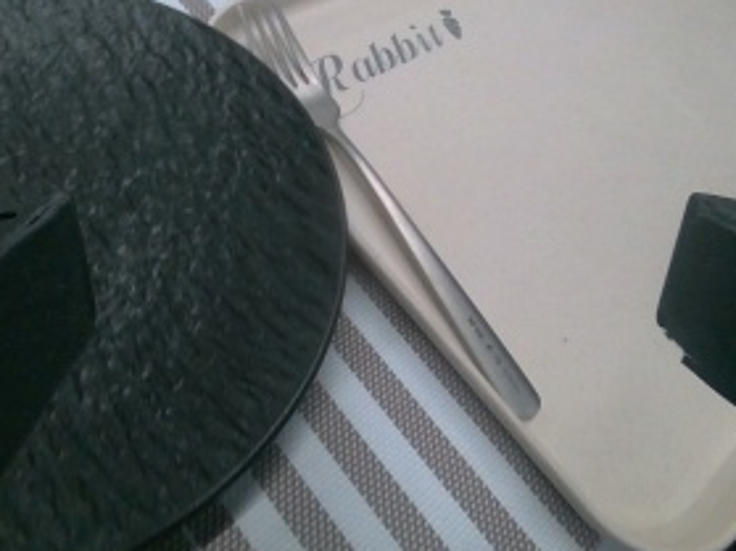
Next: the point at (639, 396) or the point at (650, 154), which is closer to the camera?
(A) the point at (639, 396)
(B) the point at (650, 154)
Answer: A
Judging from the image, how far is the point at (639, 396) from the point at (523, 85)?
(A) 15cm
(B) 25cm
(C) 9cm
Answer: A
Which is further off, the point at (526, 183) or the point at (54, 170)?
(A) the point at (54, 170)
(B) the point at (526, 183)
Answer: B
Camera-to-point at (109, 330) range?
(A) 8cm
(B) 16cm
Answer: B
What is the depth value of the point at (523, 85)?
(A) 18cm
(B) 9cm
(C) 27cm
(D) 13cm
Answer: C
